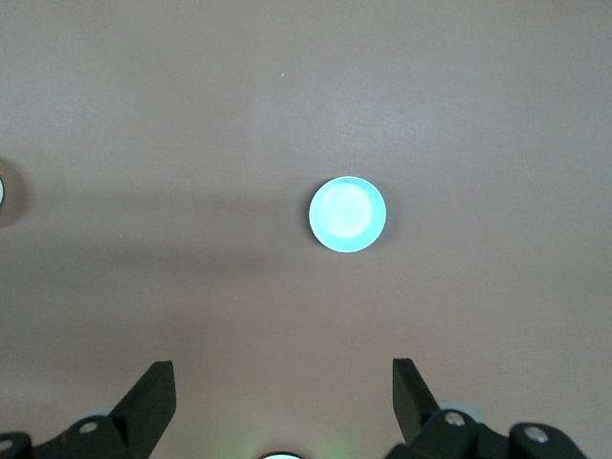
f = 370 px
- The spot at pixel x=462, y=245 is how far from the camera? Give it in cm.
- 63.0 centimetres.
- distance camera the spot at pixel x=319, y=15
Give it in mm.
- Around 556 millimetres.
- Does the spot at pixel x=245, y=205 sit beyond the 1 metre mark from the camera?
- nope
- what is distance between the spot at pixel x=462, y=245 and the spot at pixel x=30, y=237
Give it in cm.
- Best guess: 73.9 centimetres.
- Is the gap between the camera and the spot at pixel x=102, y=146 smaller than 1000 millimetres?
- yep
